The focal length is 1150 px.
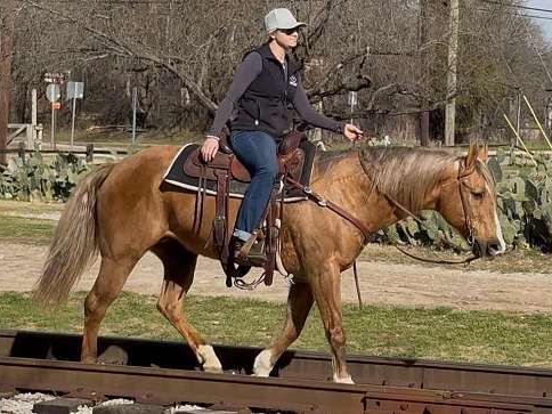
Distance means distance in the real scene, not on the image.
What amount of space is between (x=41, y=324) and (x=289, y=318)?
4.14 m

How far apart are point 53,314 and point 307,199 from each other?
471 centimetres

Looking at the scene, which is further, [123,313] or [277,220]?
[123,313]

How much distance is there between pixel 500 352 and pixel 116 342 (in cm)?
357

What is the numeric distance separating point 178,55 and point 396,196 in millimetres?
17074

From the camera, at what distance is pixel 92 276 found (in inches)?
594

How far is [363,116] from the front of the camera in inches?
1006

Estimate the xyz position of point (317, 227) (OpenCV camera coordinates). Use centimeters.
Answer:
(28, 14, 787)

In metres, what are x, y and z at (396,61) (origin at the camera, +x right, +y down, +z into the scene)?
(2.56, -3.11, 24.53)

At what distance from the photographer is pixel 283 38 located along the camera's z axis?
8070 mm

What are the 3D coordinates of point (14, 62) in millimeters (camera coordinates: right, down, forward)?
(-5965, -3301, 26302)

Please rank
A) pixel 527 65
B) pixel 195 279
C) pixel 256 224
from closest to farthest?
pixel 256 224 → pixel 195 279 → pixel 527 65

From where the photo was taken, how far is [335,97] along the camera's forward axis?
2568 centimetres

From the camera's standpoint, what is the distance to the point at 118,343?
29.8ft

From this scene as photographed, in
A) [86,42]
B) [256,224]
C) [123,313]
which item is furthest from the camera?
[86,42]

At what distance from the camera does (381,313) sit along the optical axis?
41.3 feet

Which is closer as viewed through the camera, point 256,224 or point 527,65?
point 256,224

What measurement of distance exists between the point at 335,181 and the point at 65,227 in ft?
7.07

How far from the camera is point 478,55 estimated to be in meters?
25.8

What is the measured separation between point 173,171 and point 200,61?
16.4 meters

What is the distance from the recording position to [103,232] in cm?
860

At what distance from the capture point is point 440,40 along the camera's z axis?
81.2 ft

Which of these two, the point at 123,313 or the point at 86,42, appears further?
the point at 86,42
